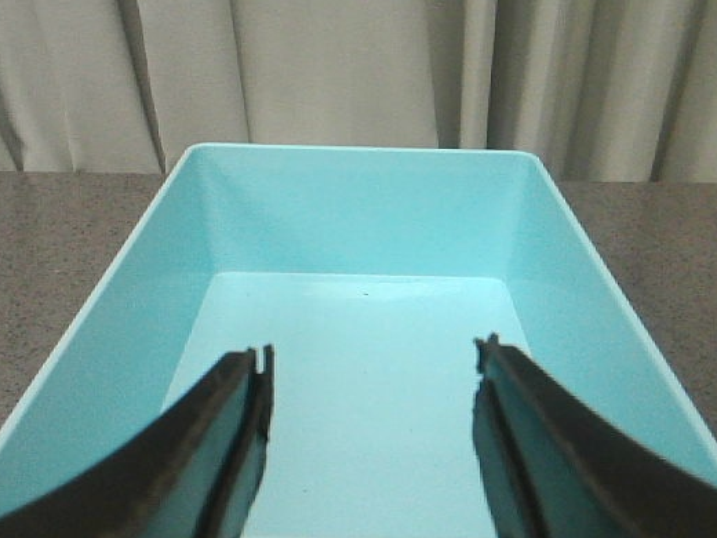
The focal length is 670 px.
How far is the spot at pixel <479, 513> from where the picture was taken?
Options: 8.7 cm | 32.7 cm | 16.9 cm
32.7 cm
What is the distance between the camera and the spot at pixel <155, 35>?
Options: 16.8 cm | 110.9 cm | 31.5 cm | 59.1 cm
59.1 cm
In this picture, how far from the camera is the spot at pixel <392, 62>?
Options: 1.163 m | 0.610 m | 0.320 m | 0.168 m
0.610 m
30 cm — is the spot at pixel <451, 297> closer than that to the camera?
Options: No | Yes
No
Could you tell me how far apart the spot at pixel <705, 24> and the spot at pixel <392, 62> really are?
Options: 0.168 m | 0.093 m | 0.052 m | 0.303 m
0.303 m
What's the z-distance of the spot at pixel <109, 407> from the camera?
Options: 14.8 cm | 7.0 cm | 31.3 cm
31.3 cm
